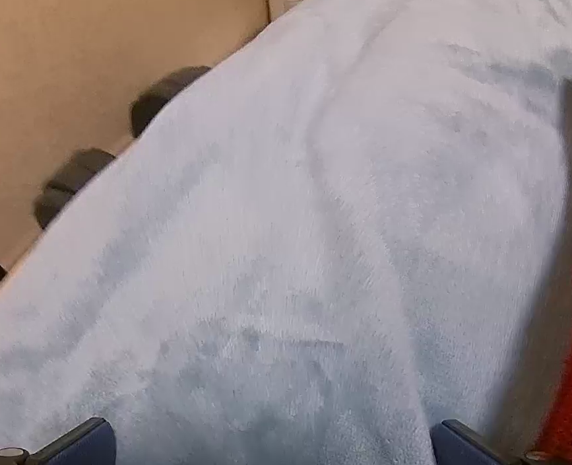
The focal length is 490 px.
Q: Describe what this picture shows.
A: A soft, pale blue fabric with gentle folds fills most of the view, with dark rounded objects against a tan surface at the upper left, a bit of red at the lower right, and gripper tips at the bottom corners.
Q: How far off is the spot at pixel (x=322, y=131) from whoever took this picture? Report lengths in inches. Just the number.
A: 9.4
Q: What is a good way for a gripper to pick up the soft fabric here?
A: Pinch a raised fold and lift gently
